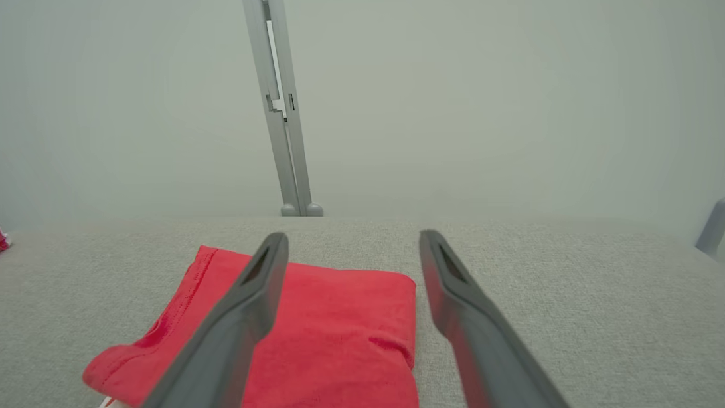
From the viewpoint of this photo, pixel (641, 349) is 250 millimeters away.
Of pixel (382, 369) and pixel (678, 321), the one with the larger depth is pixel (678, 321).
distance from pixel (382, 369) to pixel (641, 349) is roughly 204 millimeters
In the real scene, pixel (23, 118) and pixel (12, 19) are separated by 245 millimeters, point to point.
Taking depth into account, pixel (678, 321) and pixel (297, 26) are 708 millimeters apart.
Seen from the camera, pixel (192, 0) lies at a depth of 644 millimeters.
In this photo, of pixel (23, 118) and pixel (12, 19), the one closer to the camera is pixel (12, 19).
